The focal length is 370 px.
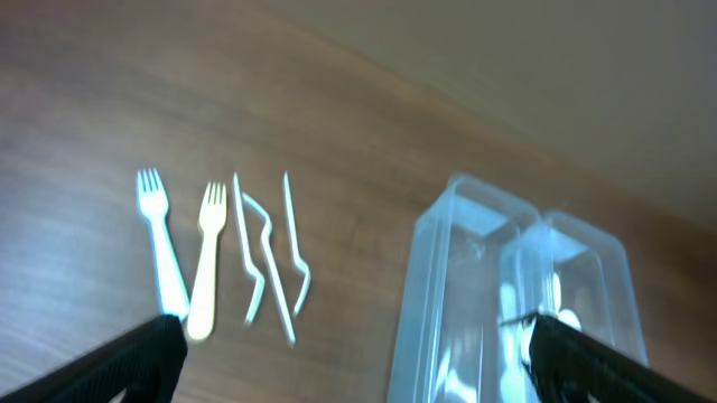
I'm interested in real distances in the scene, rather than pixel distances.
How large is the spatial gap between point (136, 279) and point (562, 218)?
484 mm

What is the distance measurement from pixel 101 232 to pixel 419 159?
1.326 feet

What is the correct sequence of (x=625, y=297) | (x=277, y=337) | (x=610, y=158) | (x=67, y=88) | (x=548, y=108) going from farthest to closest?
(x=610, y=158), (x=548, y=108), (x=625, y=297), (x=67, y=88), (x=277, y=337)

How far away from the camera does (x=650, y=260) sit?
64.9 cm

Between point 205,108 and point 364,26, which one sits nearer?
point 205,108

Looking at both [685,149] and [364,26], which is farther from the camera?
[685,149]

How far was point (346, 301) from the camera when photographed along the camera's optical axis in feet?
1.349

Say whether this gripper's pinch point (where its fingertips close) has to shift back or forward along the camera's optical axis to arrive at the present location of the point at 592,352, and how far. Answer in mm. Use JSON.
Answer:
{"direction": "back", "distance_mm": 24}

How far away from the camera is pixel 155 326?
8.4 centimetres

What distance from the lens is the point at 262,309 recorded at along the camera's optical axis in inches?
14.78

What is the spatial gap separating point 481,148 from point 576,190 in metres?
0.207

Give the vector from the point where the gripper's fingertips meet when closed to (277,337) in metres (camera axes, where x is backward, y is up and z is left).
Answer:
(-0.274, -0.104, 0.083)

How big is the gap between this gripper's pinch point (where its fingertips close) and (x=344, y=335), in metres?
0.320

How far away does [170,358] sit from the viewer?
89 mm

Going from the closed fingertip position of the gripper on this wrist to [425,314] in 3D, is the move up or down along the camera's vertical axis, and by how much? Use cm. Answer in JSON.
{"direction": "down", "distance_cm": 8.0}

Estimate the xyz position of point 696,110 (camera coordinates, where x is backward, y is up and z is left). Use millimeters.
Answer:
(-537, 137, -501)

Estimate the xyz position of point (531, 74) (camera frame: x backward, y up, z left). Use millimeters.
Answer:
(-548, 194, -261)

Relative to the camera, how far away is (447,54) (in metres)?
0.553

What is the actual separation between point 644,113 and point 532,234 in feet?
1.002

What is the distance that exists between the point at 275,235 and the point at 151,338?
336 millimetres

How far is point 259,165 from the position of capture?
44.4 centimetres

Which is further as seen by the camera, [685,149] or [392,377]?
[685,149]

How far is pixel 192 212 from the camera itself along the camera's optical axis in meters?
0.391

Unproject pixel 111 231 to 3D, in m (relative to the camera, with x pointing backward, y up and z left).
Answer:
(-0.354, -0.028, 0.244)

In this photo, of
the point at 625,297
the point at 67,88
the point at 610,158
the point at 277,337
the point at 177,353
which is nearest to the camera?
the point at 177,353

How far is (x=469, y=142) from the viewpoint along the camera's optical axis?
23.82 inches

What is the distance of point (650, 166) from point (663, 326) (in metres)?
0.275
